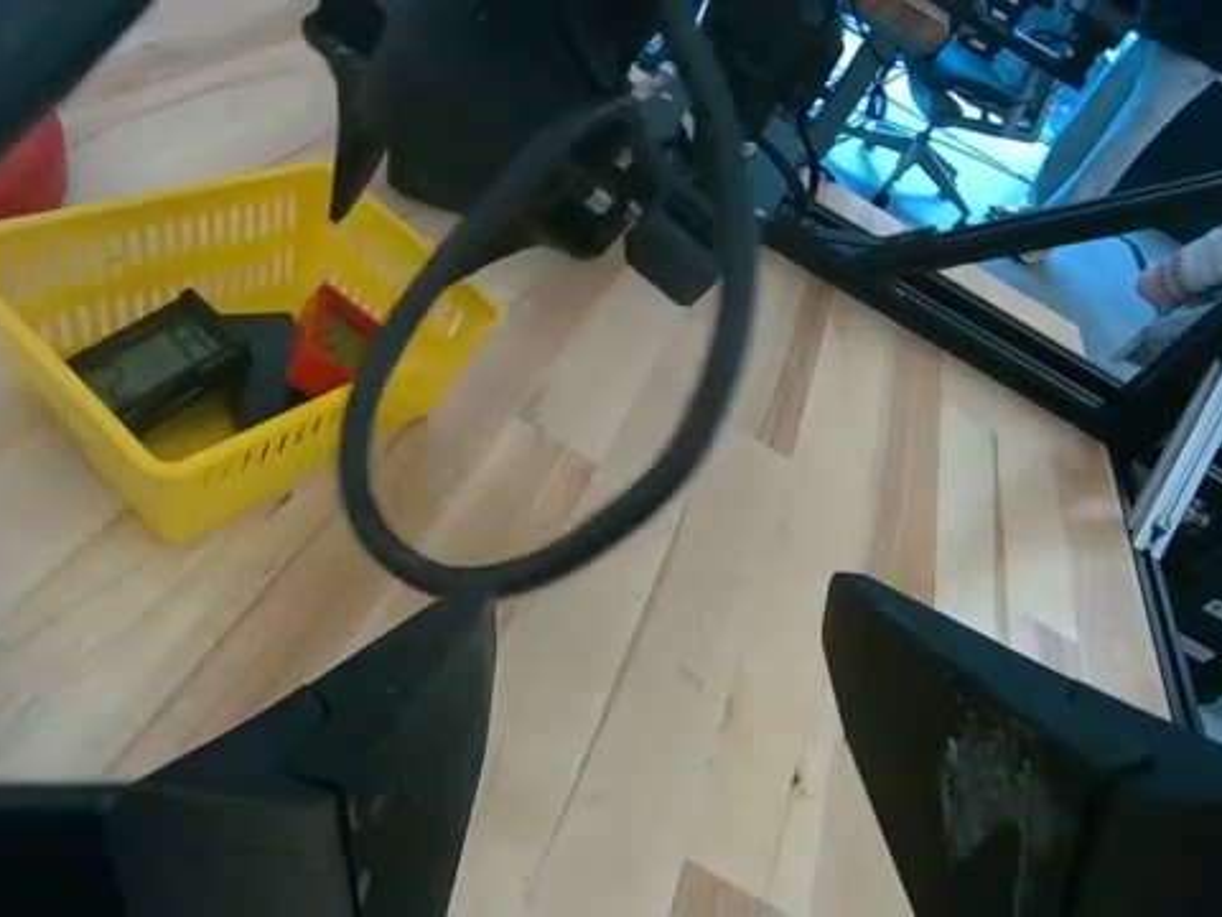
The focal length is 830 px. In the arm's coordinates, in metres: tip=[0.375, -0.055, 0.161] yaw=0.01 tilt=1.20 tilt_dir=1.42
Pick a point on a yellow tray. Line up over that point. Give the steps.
Yellow tray: at (67, 271)
Spot straight below the gripper: below the image
Gap right in the image ≈ -0.157 m
Gap up in the image ≈ 0.187 m
Image right, in the arm's axes = (cos(yaw), sin(yaw)) = (cos(0.01), sin(0.01)) = (1.000, 0.010)
Image up, in the arm's axes = (-sin(yaw), cos(yaw)) = (-0.010, 1.000)
Move = gap right × image right + gap up × image up = -0.157 × (1.000, 0.010) + 0.187 × (-0.010, 1.000) = (-0.159, 0.185) m
Goal = tip + move = (0.375, -0.055) + (-0.159, 0.185) = (0.216, 0.130) m
Distance to move = √((-0.159)² + 0.185²) = 0.244 m
Lined up to begin with (within 0.02 m)? 0.244 ≥ 0.02, so no
